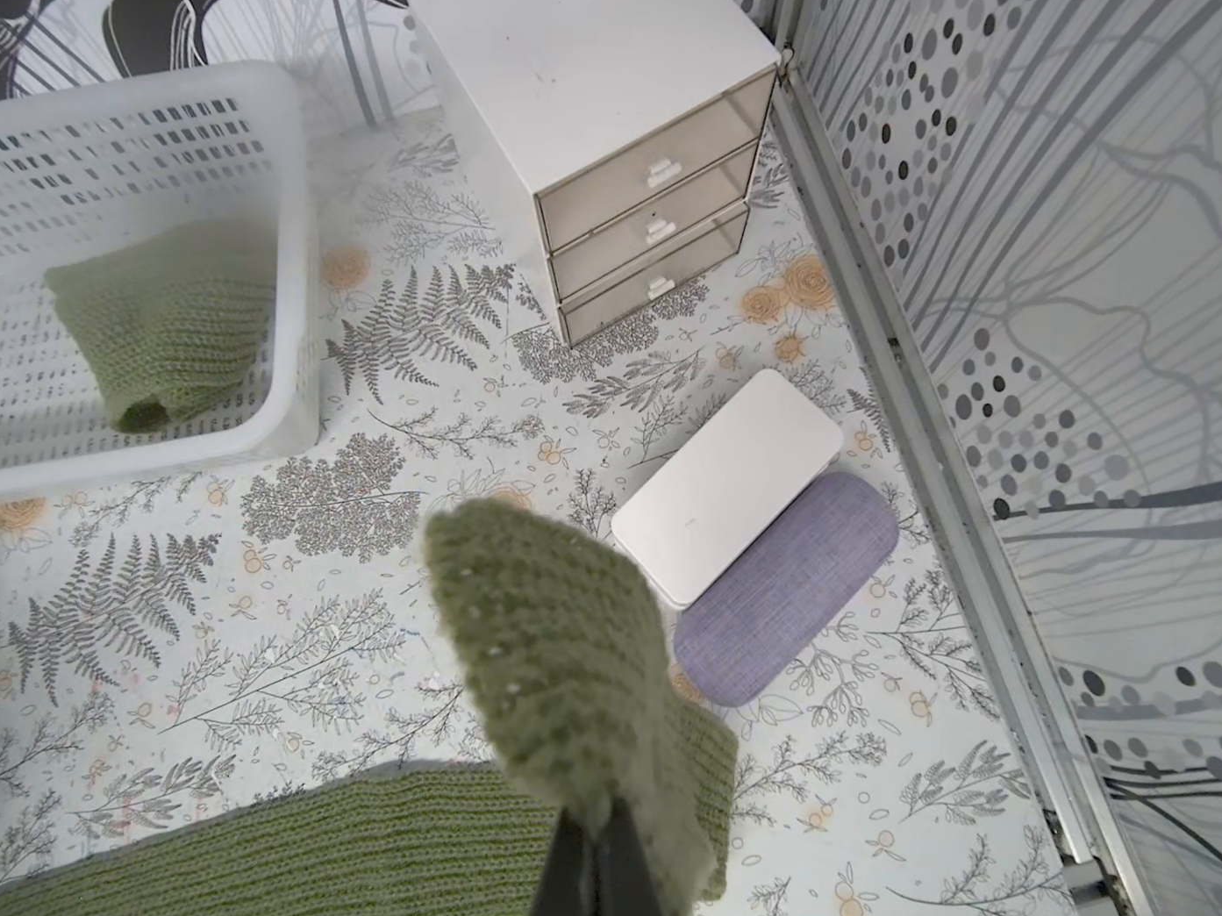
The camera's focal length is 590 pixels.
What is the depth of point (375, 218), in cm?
48.6
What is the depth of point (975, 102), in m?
0.366
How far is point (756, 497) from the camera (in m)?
0.349
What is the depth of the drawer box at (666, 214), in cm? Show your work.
Actual span ≈ 14.5 cm
Edge pixels: (554, 279), (751, 166)
Span in pixels = √((751 − 554)² + (279 − 166)²) = 227 px
Depth = focal length × actual span / span in pixels = 590 × 14.5 / 227 = 37.7 cm
